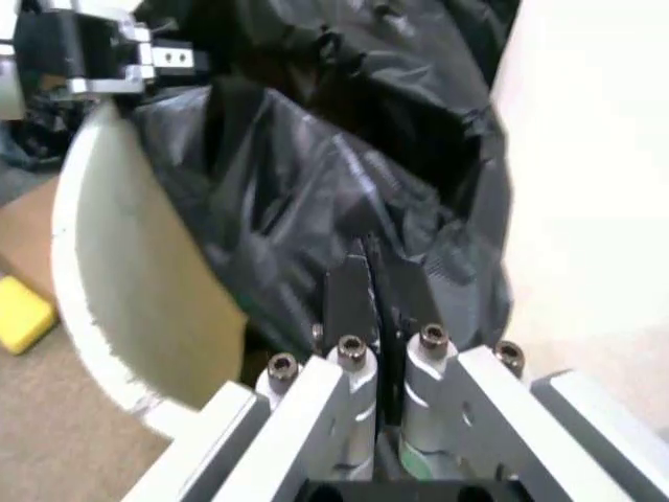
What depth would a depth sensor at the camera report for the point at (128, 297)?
The camera is separated from the point at (128, 297) by 20.8 centimeters.
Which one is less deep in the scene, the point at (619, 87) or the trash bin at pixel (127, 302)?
The nearer to the camera, of the point at (619, 87) and the trash bin at pixel (127, 302), is the trash bin at pixel (127, 302).
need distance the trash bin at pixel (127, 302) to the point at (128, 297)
A string stretched from the trash bin at pixel (127, 302) to the point at (128, 297) would measure 0.4 centimeters.
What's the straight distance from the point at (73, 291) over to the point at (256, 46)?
The 3D distance between the point at (73, 291) and the point at (256, 46) comes to 15.8 centimeters.
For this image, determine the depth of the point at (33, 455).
The camera sees the point at (33, 455) at a depth of 46.2 centimeters.
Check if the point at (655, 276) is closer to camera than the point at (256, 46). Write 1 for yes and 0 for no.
0
